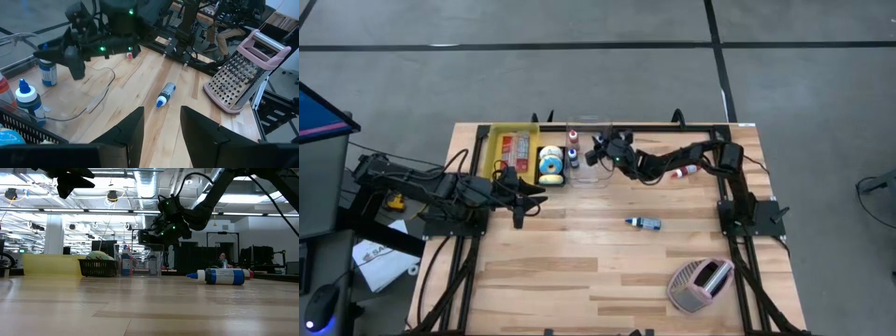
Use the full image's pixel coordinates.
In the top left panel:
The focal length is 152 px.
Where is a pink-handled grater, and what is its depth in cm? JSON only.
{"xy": [243, 69], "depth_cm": 47.0}
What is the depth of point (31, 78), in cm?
39.4
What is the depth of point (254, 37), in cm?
46.1
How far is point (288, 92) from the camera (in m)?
2.994
